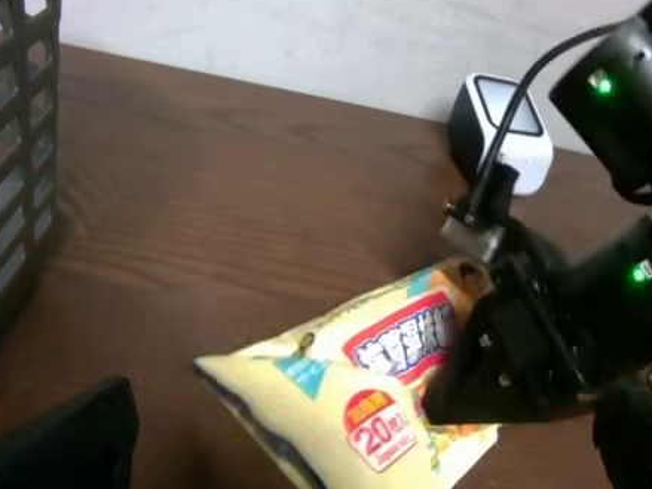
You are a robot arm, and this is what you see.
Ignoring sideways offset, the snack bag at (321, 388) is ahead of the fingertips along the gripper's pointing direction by 0.113 meters.
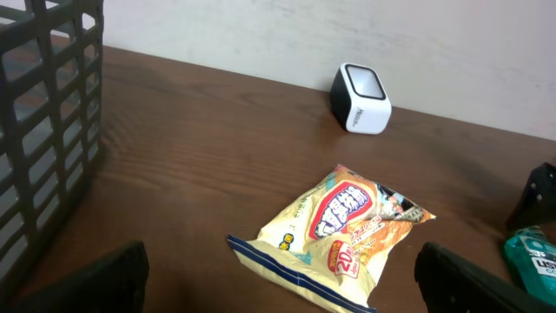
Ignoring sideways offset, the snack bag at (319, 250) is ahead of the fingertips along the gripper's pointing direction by 0.120 meters.
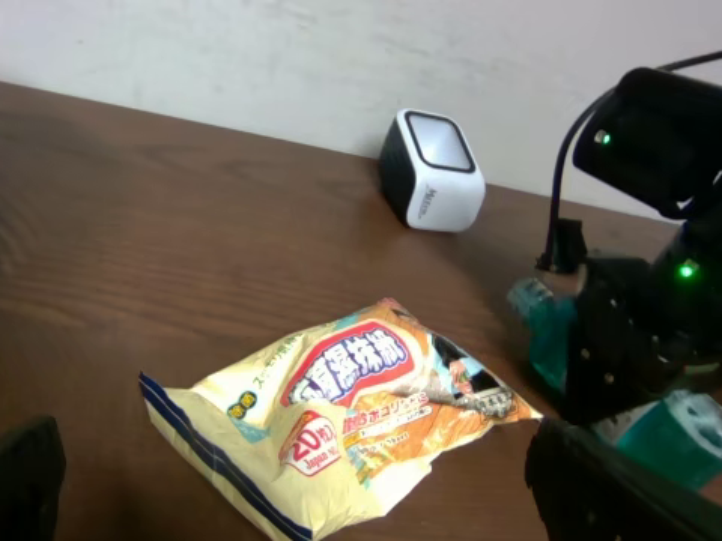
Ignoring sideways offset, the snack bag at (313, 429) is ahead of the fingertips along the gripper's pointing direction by 0.109 meters.
